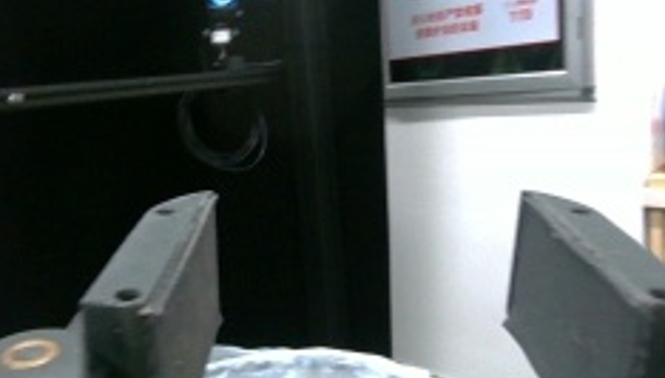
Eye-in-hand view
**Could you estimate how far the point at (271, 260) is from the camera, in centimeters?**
It's about 164.3 centimeters away.

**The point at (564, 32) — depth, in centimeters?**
138.4 centimeters from the camera.

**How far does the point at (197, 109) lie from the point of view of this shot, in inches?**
58.4 inches, roughly.

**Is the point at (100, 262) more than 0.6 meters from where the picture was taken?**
Yep

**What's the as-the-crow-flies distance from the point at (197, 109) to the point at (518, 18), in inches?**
About 30.9 inches apart.

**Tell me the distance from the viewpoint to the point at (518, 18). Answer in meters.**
Estimated at 1.452 meters.

